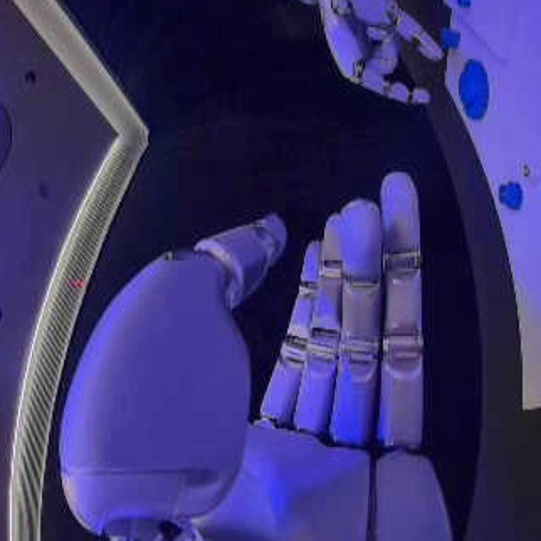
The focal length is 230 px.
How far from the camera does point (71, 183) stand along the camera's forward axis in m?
0.909

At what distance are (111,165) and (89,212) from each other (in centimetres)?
29.2

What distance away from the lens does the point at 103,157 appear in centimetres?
109.6

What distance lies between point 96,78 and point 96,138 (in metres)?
0.352

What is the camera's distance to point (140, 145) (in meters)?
1.296

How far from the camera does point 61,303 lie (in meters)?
0.791

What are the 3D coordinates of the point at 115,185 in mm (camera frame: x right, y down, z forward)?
(-885, -416, 1107)

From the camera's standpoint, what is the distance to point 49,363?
69.0 cm

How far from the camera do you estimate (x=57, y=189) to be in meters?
0.832

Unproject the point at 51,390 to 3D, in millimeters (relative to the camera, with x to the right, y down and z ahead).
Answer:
(-979, 413, 661)

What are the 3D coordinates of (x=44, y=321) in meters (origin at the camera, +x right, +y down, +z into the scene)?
(-1.034, 0.164, 0.713)

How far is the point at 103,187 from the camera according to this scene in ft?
3.456

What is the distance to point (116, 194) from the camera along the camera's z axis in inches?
43.60

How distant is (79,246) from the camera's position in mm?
907
